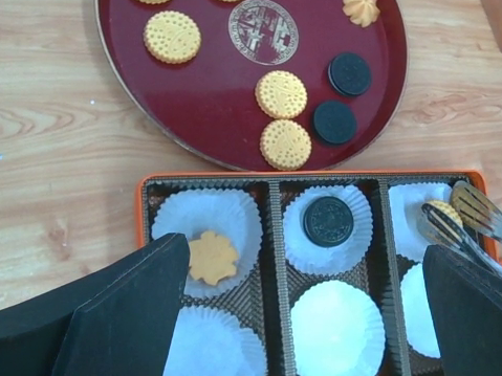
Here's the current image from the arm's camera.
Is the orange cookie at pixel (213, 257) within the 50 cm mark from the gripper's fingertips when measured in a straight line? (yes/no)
yes

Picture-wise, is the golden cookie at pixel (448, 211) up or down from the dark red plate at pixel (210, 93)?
down

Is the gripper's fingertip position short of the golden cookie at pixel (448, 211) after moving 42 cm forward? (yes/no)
no

